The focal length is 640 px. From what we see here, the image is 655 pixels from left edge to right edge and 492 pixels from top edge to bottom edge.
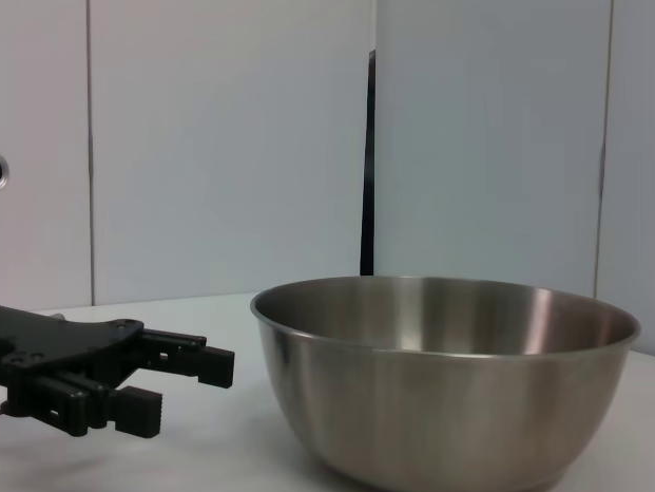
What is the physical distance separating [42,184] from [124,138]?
0.109m

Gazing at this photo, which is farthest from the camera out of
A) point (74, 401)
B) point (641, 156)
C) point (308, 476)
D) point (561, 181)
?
point (561, 181)

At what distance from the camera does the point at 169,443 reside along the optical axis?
0.392 metres

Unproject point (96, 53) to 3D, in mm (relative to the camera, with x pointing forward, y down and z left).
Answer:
(760, -226, 271)

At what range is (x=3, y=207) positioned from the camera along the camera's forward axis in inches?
29.15

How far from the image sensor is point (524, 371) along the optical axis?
0.906 feet

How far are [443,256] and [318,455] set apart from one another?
0.576 metres

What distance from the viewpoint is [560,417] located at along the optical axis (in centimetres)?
29.3

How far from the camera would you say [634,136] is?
2.063 ft

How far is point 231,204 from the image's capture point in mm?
887

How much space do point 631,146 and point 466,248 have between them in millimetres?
260

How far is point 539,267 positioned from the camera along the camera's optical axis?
742 mm

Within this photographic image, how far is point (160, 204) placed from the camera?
0.833 m

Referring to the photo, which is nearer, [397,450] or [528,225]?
[397,450]

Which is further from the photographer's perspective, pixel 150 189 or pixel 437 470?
pixel 150 189

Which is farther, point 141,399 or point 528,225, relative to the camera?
point 528,225

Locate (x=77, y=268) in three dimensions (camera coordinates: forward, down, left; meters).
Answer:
(0.795, 0.028, 0.307)

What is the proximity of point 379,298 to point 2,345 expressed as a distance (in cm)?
26.0

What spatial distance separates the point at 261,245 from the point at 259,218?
1.59 inches

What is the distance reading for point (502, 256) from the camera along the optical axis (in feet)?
2.591

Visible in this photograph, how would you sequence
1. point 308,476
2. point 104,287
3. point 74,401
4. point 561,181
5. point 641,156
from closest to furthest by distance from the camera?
point 74,401
point 308,476
point 641,156
point 561,181
point 104,287

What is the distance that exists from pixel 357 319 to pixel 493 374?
0.210 metres

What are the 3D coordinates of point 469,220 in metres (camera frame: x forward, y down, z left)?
(0.834, -0.034, -0.186)
